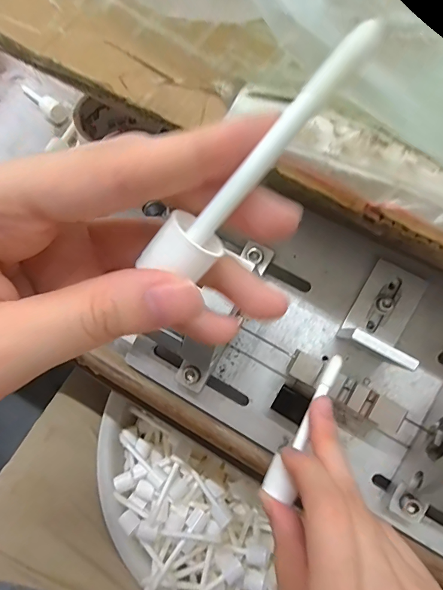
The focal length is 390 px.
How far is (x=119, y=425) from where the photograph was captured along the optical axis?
0.452 meters

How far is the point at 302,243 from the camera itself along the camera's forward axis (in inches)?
10.69

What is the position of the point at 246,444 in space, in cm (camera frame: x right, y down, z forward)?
(1.7, 10.4, 26.9)

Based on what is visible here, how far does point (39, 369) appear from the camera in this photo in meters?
0.104

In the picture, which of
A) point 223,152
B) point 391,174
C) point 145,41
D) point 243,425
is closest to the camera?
point 223,152

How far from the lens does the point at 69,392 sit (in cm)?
53.2

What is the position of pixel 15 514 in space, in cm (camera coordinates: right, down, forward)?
(-20.0, 21.2, 37.3)

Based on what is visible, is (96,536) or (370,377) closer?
(370,377)

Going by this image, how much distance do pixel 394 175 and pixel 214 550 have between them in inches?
15.47

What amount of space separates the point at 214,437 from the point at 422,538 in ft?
0.482

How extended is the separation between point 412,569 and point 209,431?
0.467ft

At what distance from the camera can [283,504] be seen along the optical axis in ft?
0.637

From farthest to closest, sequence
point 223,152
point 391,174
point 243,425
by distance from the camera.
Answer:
point 243,425, point 391,174, point 223,152

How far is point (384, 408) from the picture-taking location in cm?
25.6

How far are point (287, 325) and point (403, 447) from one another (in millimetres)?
108

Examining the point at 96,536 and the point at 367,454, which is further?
the point at 96,536

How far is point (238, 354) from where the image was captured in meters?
0.272

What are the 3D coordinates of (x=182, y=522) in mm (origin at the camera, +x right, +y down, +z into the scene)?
(-40, 236, 401)

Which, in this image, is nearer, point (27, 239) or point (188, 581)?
point (27, 239)

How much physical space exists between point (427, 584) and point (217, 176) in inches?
7.42

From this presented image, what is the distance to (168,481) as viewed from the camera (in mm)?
403

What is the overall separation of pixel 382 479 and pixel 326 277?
13.8 centimetres

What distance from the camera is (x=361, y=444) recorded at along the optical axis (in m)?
0.255
